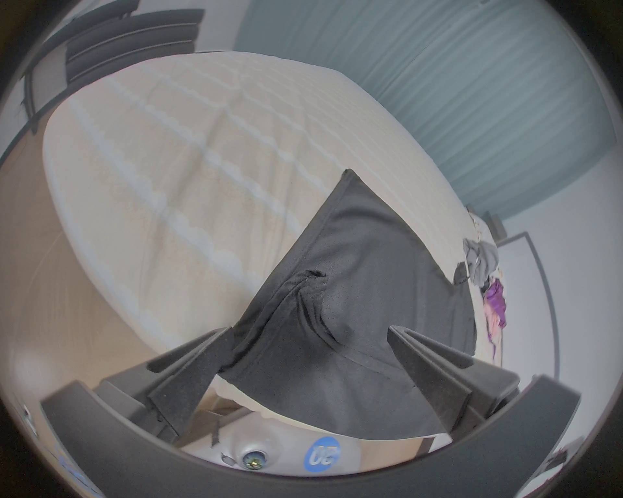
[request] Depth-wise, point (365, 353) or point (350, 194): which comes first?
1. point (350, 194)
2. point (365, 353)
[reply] 2.
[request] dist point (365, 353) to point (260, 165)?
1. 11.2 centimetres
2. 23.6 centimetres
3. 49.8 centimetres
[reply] 2.
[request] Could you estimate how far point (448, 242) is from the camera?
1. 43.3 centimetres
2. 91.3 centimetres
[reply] 1.
